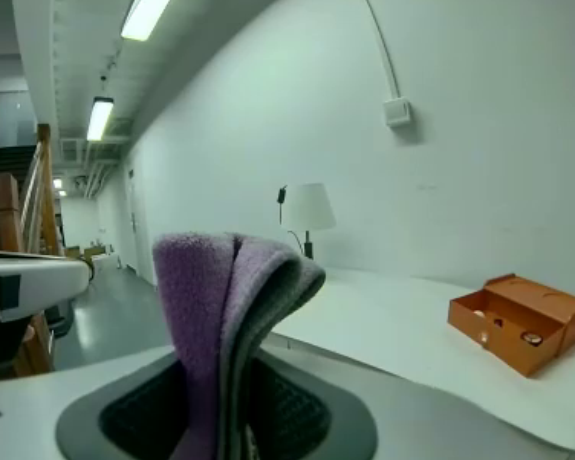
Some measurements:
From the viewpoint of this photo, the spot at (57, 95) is 5.0 ft away.
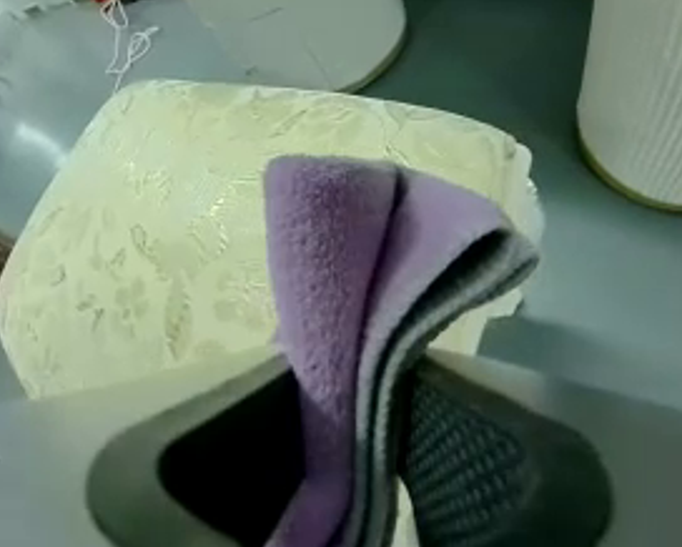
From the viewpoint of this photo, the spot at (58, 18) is 6.6 ft away.
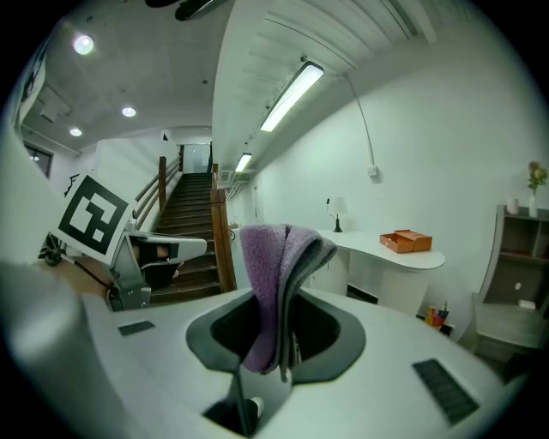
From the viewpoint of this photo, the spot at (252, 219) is 15.7 ft away.
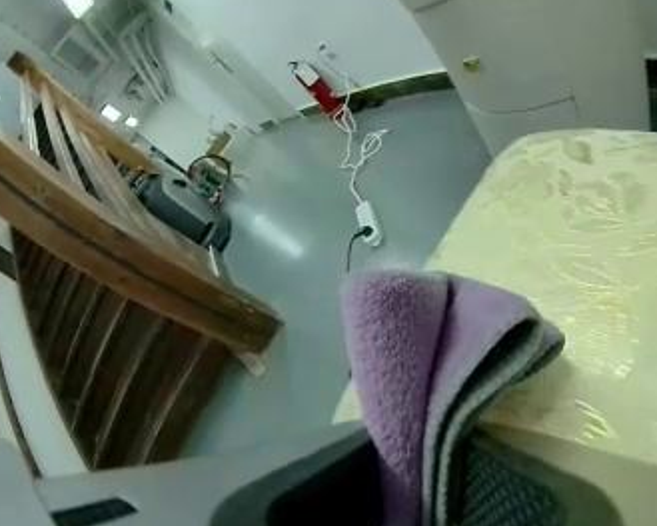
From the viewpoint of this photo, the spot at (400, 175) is 3.5 ft away.
